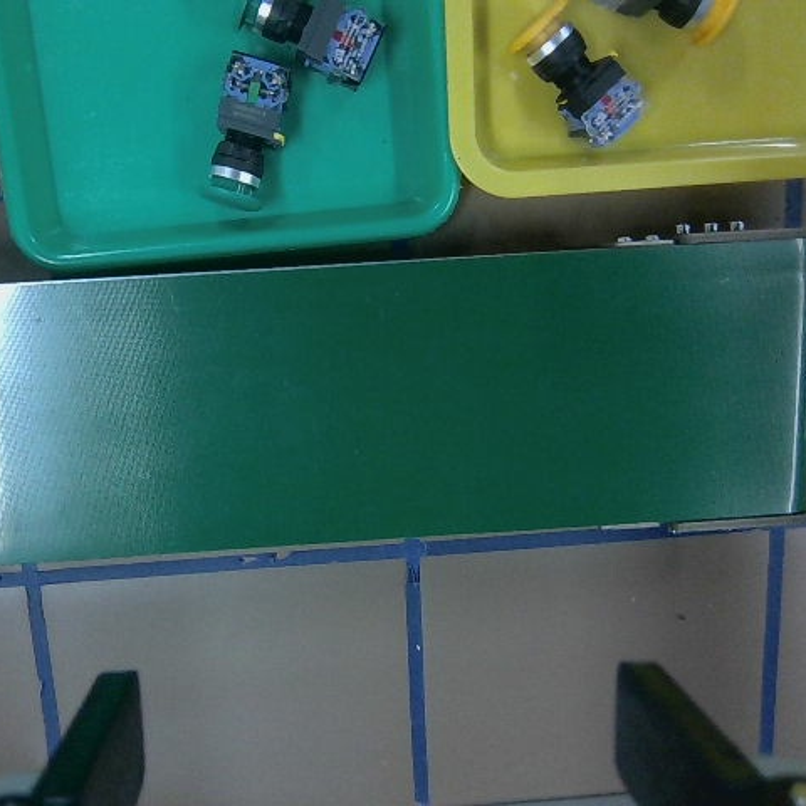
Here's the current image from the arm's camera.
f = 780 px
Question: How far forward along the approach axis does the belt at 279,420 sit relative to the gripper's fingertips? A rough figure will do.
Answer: 25 cm.

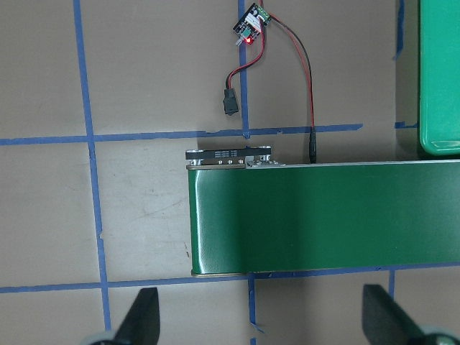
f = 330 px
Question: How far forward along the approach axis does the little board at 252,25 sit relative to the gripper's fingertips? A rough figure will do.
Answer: 36 cm.

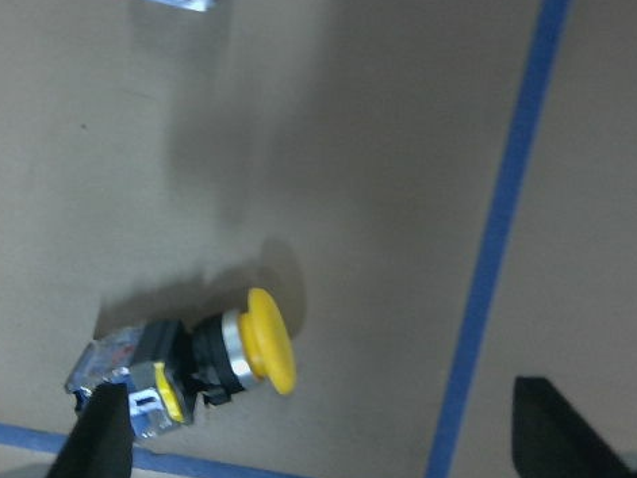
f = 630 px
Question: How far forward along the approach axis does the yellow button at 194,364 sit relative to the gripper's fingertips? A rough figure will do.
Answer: 6 cm.

